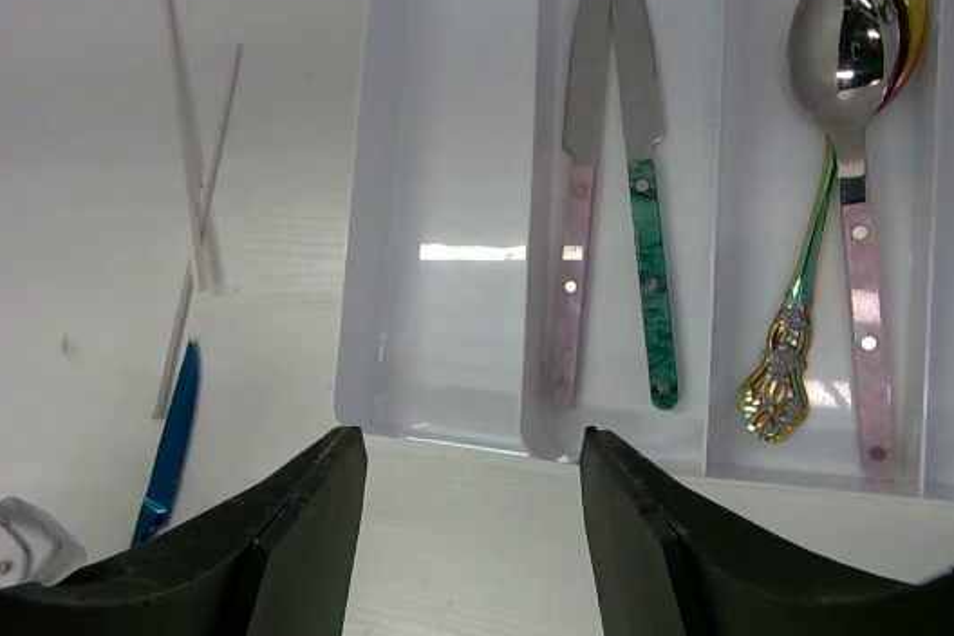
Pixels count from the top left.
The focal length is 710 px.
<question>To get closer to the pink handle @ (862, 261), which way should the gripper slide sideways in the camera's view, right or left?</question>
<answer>Right.</answer>
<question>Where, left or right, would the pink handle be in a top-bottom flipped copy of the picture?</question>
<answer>Right.</answer>
